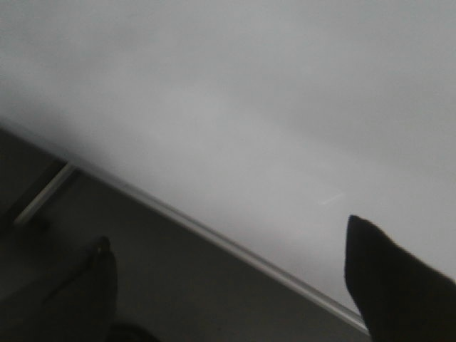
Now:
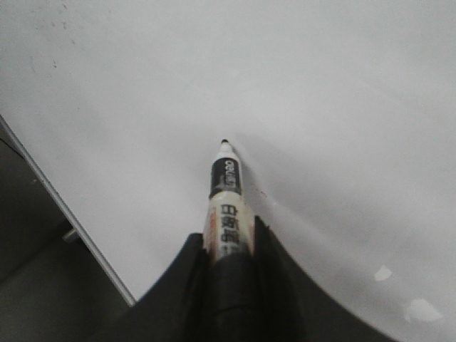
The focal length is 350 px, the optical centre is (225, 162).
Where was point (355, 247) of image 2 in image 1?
[203, 15]
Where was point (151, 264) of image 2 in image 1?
[100, 120]
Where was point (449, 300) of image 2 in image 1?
[244, 17]
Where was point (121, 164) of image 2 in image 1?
[62, 49]
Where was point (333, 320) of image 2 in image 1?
on the gripper
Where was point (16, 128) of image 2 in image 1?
out of view
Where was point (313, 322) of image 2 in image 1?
on the gripper
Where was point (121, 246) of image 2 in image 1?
[75, 121]
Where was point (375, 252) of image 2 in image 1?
[211, 12]
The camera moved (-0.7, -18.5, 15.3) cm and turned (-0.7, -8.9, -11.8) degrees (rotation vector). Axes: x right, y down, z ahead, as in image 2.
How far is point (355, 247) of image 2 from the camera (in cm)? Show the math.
In image 1: (203, 15)
Lens distortion: small
Corrected for the turn = (203, 15) rotated by (0.7, 8.9, 11.8) degrees = (289, 13)
Parallax in y = 13 - 247 = -234 px
Pixels from centre = 13 - 162 = -149 px
Depth = (focal length * move down - pixels from centre * move ahead) / parallax = (350 * (-18.5) - (-149) * 15.3) / (-234) = (-6475 - (-2279.7)) / (-234) = -4195.3 / (-234) = 17.9 cm
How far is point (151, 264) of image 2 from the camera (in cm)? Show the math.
In image 1: (100, 120)
Lens distortion: small
Corrected for the turn = (100, 120) rotated by (0.7, 8.9, 11.8) degrees = (169, 99)
Parallax in y = 99 - 264 = -165 px
Pixels from centre = 99 - 162 = -63 px
Depth = (focal length * move down - pixels from centre * move ahead) / parallax = (350 * (-18.5) - (-63) * 15.3) / (-165) = (-6475 - (-963.9)) / (-165) = -5511.1 / (-165) = 33.4 cm
